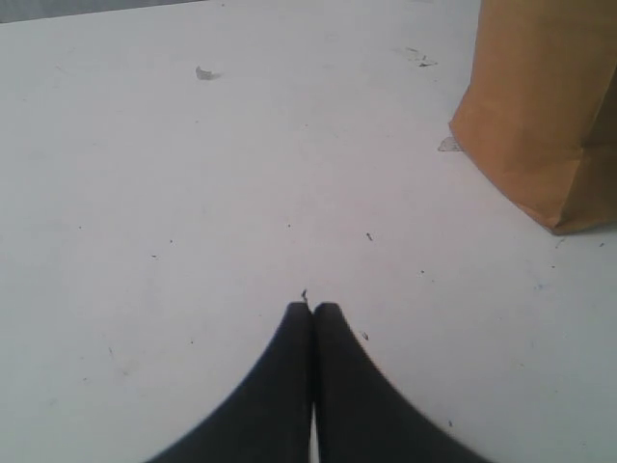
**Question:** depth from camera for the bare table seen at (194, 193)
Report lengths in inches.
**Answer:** It's about 14.3 in away.

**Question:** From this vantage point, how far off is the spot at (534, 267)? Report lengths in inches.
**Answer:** Depth: 11.9 in.

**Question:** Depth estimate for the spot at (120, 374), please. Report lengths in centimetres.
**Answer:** 25.7 cm.

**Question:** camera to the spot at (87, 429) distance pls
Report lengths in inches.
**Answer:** I'd estimate 9.3 in.

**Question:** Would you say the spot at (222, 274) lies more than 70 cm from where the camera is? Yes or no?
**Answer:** No

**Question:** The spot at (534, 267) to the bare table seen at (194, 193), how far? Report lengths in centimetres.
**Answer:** Around 24.3 cm.

